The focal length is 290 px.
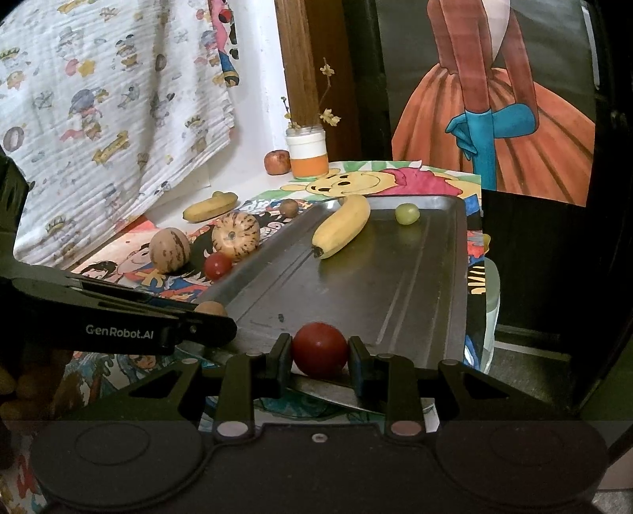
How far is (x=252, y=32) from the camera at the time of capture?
0.536 metres

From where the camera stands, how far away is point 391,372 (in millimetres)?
86

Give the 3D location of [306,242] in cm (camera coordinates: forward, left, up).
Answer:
(32.9, 1.5, 3.4)

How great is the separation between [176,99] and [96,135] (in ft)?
0.586

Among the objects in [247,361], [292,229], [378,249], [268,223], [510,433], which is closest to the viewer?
[510,433]

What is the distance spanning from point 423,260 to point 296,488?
9.37 inches

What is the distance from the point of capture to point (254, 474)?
0.140 feet

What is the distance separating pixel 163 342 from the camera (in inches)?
4.96

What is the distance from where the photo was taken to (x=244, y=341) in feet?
0.662

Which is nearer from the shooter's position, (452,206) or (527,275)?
(452,206)

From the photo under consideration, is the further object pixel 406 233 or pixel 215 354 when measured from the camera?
pixel 406 233

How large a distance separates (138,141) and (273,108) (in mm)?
383

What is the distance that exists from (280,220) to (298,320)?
0.223 metres

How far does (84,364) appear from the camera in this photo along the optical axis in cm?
18.2

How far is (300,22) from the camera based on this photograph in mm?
496

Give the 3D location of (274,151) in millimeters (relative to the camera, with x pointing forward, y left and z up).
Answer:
(651, 106, 287)

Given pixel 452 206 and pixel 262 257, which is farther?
pixel 452 206

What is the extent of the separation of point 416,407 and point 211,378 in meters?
0.061

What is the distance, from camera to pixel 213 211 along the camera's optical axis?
45.1 cm

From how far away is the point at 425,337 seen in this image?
0.174m

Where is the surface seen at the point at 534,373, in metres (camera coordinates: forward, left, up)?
(0.765, -0.728, -0.339)

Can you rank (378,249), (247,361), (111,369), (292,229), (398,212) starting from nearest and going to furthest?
1. (247,361)
2. (111,369)
3. (378,249)
4. (398,212)
5. (292,229)

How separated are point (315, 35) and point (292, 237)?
0.549 meters
